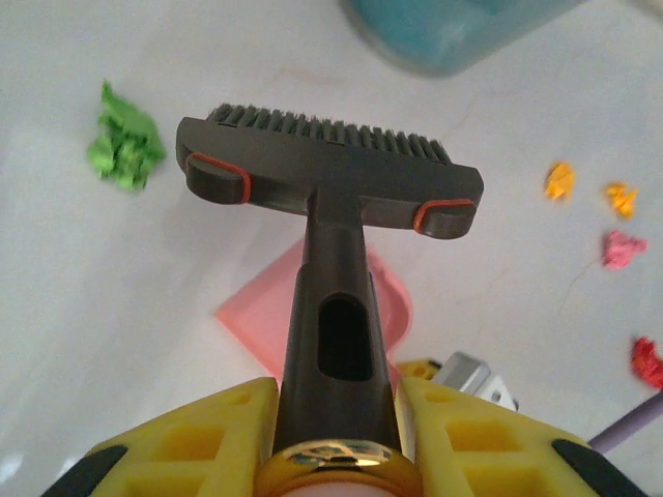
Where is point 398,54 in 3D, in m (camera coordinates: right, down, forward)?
(0.066, -0.194, 0.407)

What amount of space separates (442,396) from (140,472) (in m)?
0.055

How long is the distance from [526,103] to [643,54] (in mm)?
281

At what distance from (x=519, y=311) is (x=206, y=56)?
421 mm

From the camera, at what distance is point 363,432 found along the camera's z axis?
0.073m

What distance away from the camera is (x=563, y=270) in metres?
0.506

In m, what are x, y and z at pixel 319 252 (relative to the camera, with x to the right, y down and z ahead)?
(-0.004, 0.001, 0.123)

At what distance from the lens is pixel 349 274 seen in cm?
11.4

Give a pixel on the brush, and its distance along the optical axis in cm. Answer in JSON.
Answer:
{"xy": [326, 192], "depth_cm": 15.9}

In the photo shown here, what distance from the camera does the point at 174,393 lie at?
31.7 cm

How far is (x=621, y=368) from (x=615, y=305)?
0.082 metres

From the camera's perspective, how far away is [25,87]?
292mm

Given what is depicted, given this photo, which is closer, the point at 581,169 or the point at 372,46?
the point at 372,46

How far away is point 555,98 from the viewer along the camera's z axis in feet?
1.719

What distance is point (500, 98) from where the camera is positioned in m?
0.484

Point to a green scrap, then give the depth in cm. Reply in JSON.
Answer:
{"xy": [124, 140], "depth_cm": 29.6}

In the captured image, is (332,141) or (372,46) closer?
(332,141)

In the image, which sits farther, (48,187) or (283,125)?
(48,187)

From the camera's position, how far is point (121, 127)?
0.979 feet
